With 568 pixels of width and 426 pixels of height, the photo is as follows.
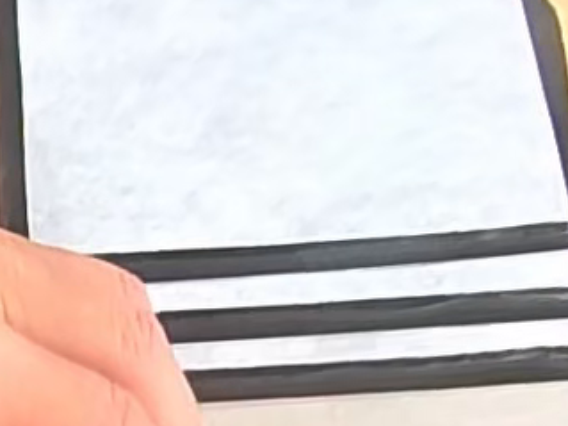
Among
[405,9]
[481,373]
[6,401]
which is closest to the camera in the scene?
[6,401]

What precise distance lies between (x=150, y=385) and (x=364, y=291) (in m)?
0.092

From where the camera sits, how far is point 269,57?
0.318m

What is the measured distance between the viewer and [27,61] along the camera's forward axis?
0.307m

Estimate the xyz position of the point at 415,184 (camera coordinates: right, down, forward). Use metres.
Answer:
(0.038, -0.008, 0.307)

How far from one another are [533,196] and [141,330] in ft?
0.455

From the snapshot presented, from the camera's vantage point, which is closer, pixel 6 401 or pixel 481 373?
pixel 6 401

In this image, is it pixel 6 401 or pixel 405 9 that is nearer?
pixel 6 401

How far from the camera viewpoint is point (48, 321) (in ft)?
0.695

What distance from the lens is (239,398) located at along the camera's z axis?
281 mm

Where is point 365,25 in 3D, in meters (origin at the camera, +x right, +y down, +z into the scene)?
(0.025, -0.058, 0.328)

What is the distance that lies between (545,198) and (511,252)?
0.066 ft

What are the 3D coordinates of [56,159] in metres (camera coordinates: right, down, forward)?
(-0.067, -0.016, 0.298)

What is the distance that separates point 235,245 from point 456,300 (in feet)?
0.211

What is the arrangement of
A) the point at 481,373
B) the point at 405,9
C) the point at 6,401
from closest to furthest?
the point at 6,401 → the point at 481,373 → the point at 405,9

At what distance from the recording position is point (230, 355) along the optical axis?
0.283m

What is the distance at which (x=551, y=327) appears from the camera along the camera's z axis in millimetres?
298

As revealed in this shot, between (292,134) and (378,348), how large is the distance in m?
0.069

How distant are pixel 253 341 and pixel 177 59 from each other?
0.090 metres

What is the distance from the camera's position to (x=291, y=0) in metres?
0.326

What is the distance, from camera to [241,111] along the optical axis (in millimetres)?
311

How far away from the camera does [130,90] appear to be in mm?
309
